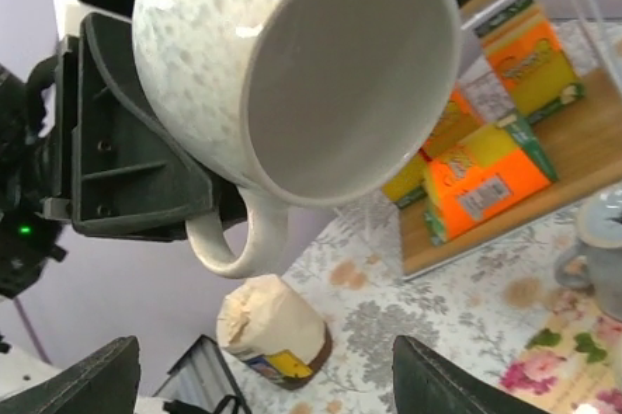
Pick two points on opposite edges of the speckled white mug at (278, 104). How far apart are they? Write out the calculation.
True size ≈ 9.2 cm
Edges: (152, 104), (444, 104)
Apparent size = 444 − 152 = 292 px
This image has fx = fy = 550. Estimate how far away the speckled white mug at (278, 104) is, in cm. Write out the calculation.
Depth = focal length × true size / apparent size = 550 × 9.2 / 292 = 17.3 cm
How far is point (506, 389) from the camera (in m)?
0.515
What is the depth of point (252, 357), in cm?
69.0
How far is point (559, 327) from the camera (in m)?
0.518
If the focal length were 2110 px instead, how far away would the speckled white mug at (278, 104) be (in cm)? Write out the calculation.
Depth = focal length × true size / apparent size = 2110 × 9.2 / 292 = 66.5 cm
